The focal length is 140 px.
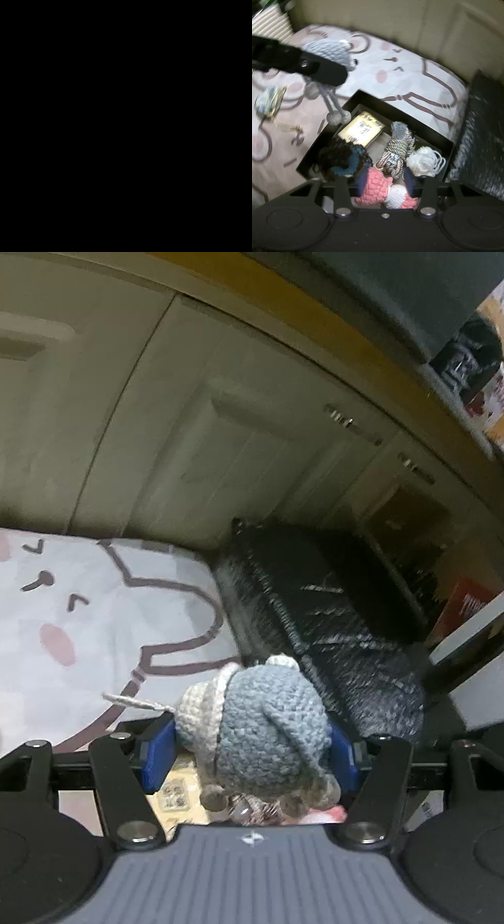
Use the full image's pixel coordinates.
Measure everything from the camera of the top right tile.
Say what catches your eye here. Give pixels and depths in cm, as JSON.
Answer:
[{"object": "pink knitted toy", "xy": [376, 186], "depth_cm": 19.2}, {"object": "black box", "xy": [353, 101], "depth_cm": 25.7}]

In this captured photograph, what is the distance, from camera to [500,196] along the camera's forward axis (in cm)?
16.4

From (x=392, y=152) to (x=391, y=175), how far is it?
3.9cm

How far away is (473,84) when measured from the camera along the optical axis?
0.921 ft

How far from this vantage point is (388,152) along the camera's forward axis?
0.801 ft

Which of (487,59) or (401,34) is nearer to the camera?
(487,59)

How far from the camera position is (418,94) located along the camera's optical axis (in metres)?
0.342

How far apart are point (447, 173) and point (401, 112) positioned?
129 millimetres

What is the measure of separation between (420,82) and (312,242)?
384 millimetres

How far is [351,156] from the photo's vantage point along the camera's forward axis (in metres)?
0.215

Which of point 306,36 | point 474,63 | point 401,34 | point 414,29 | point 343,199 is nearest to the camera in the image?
point 343,199

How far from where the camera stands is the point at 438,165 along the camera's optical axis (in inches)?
8.54

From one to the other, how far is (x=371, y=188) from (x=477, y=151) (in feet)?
0.624

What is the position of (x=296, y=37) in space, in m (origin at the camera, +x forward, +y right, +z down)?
(0.466, -0.362, -0.391)

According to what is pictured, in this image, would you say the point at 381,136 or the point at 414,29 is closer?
the point at 381,136

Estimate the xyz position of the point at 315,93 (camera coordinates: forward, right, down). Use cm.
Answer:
(10.6, -5.0, -2.6)

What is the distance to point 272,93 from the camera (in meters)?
0.296

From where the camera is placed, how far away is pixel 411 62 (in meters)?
0.384
